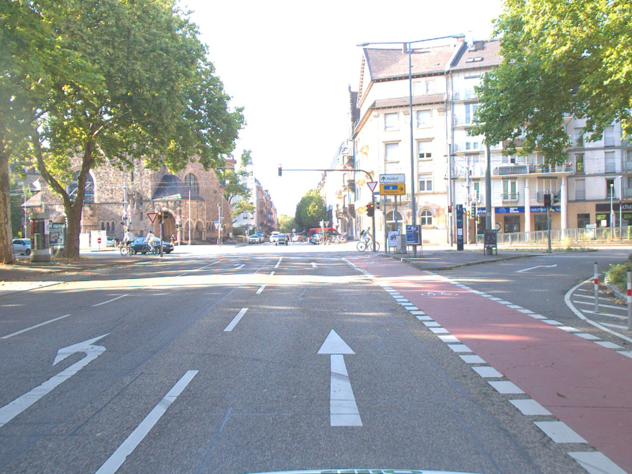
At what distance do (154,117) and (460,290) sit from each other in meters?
22.9

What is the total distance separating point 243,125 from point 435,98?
34720 millimetres

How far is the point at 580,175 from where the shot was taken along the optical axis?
70.5 meters

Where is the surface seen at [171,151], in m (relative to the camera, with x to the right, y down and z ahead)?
(-9.43, -5.34, 41.93)

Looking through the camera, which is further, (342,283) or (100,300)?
(342,283)

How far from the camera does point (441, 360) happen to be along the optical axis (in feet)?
25.1

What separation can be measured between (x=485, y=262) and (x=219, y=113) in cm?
2170

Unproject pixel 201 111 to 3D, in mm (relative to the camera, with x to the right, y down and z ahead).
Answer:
(-7934, -8310, 44514)

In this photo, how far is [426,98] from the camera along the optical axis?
72714mm

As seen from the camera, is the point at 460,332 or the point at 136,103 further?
the point at 136,103

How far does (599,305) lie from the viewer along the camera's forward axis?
40.5 ft

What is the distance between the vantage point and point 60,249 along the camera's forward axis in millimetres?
48601

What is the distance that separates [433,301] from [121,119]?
31.2 meters

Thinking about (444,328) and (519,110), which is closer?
(444,328)

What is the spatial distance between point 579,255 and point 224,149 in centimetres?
2480

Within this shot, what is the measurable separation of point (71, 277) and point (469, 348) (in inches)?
883

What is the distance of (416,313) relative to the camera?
11536 mm

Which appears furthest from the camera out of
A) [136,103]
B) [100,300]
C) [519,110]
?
[136,103]

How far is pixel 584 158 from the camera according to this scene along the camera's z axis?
70486 millimetres

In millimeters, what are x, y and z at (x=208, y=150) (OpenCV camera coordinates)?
(-7176, -5477, 42736)

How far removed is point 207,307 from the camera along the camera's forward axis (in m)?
12.9

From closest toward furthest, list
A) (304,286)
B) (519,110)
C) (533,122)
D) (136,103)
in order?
(304,286), (533,122), (519,110), (136,103)

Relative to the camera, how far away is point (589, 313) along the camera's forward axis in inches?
454
